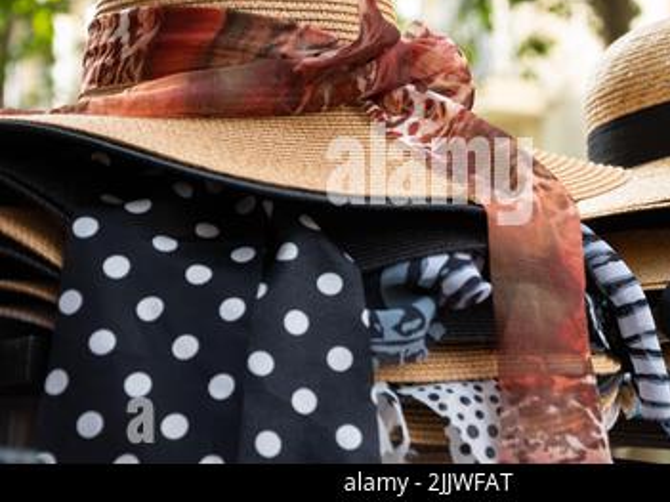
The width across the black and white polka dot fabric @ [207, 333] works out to 6.7in.
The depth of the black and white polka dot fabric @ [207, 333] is 38.5in.
